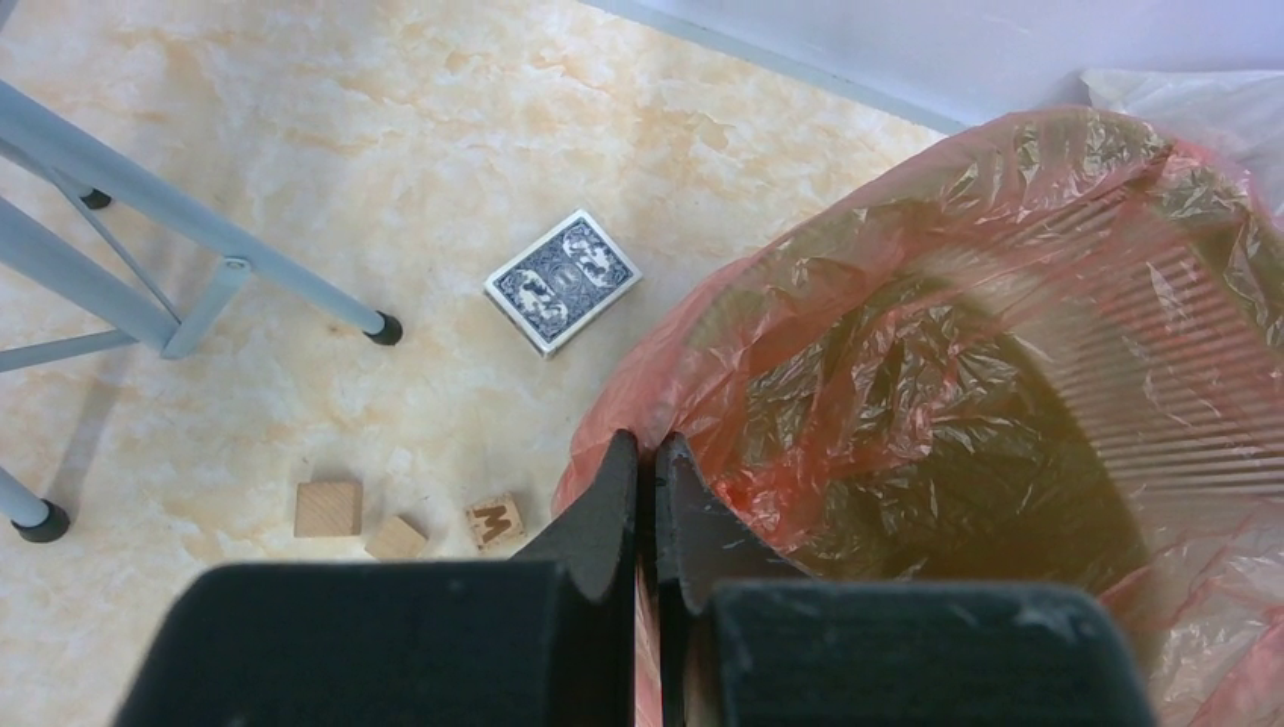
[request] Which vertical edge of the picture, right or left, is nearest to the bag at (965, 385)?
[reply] Right
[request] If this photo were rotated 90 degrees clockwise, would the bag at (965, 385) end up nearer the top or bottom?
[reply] Bottom
